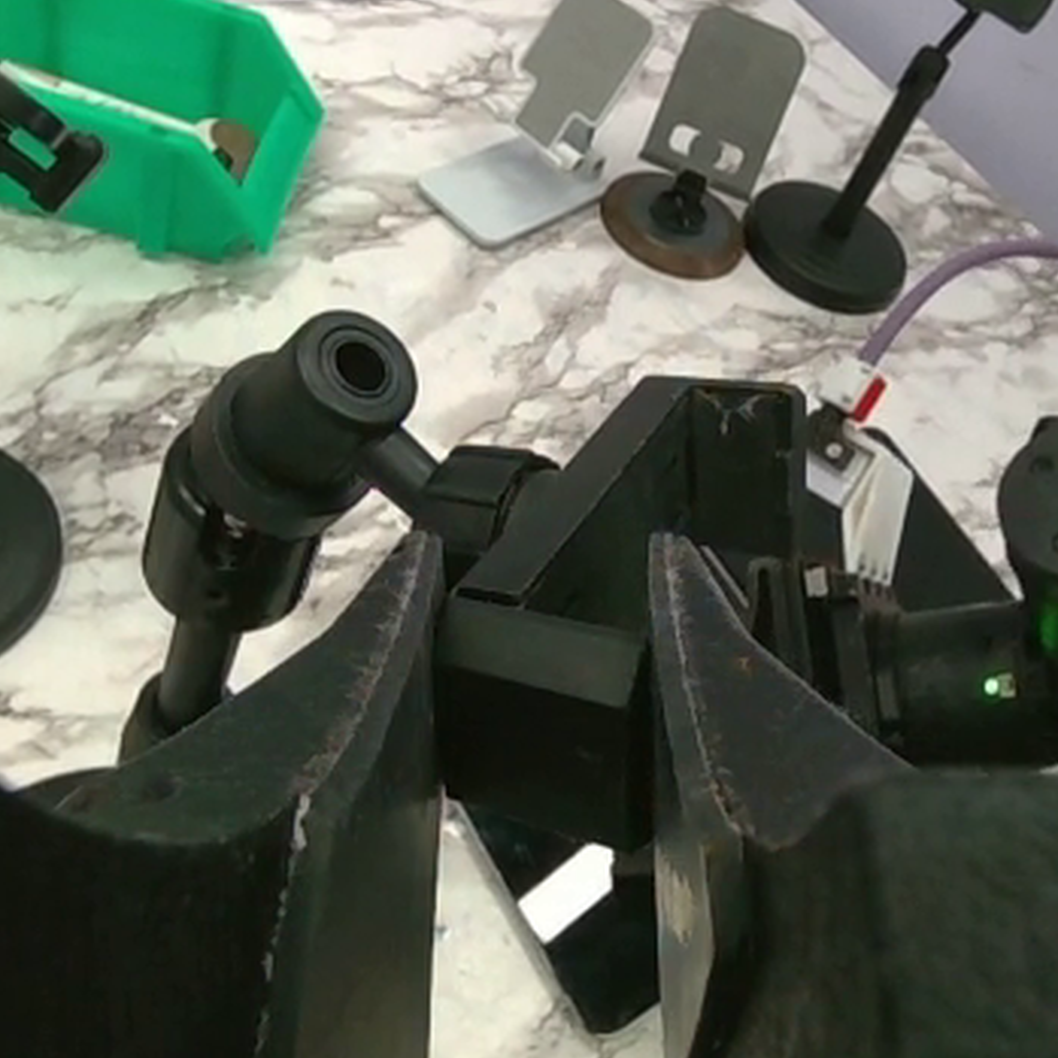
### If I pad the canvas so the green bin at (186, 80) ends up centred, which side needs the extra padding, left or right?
Left

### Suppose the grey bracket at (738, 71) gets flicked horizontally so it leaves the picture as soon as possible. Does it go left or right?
Right

